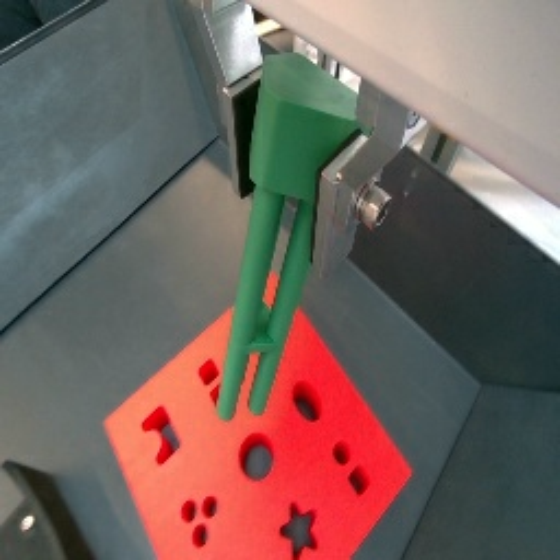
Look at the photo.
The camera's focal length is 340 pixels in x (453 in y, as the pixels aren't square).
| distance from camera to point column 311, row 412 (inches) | 15.8 |
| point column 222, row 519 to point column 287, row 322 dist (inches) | 8.9 |
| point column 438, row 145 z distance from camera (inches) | 16.2 |
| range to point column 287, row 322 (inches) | 6.8 |
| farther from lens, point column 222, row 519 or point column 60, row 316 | point column 60, row 316 |
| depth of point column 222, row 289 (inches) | 18.8 |
